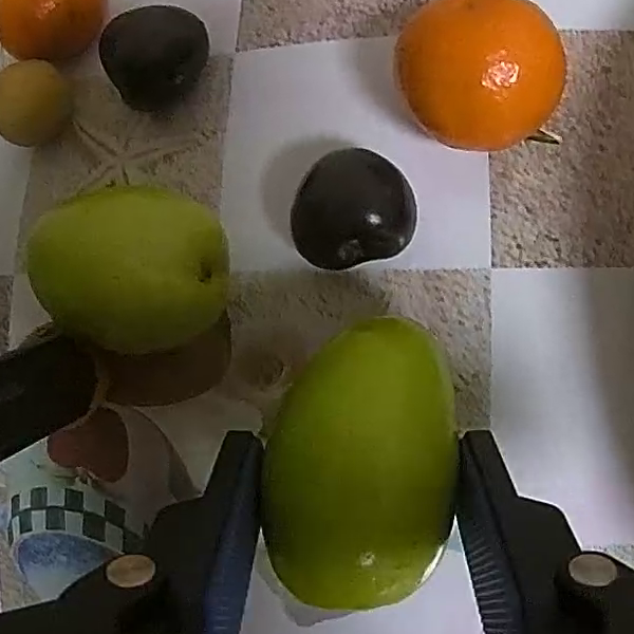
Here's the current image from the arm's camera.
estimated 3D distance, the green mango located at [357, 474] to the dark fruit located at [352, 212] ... 5 centimetres
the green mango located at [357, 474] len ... 5 centimetres
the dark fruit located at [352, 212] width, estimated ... 3 centimetres
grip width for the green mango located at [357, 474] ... 3 centimetres
